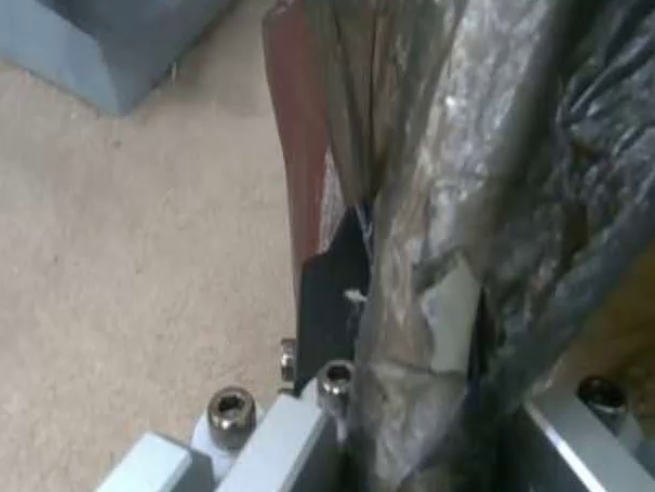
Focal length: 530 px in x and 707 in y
Prompt: Is the point at (645, 94) nearer the camera than the point at (115, 0) is?
Response: yes

Prompt: What is the distance between the camera and the point at (175, 340)? A rough figure will do.
Response: Its depth is about 18 inches.

Prompt: Who is nearer to the camera, the point at (309, 90) or the point at (489, 388)?
Response: It's the point at (489, 388).

Prompt: Estimate the camera's range to the point at (483, 140). A rough figure will do.
Response: Maybe 3 inches.

Prompt: Less than 2 inches from the camera: is that where the point at (449, 121) is?
Response: no

Prompt: how far is the point at (175, 340) from the point at (309, 90) in real life
A rough figure will do.
Response: About 15 inches, straight-line.

